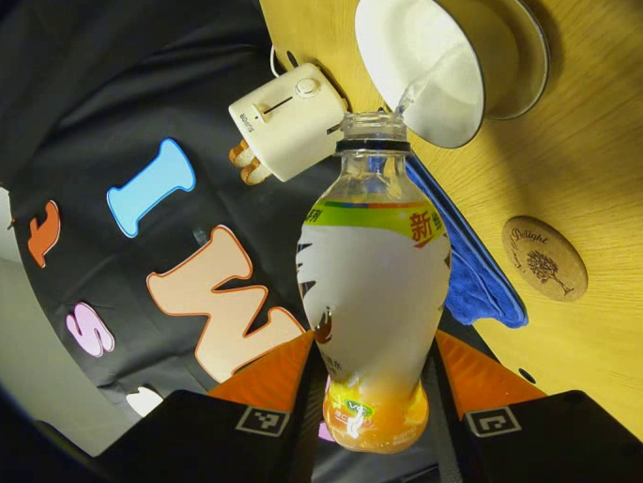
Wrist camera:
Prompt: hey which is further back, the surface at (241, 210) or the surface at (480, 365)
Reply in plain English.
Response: It would be the surface at (241, 210).

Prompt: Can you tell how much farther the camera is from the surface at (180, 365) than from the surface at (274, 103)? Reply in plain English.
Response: Close to 0.284 meters.

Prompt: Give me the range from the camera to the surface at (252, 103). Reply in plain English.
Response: 0.395 meters.

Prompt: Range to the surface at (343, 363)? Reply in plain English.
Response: The camera is 0.105 meters from the surface at (343, 363).

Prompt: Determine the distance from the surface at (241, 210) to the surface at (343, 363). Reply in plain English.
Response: Around 0.651 meters, point to point.

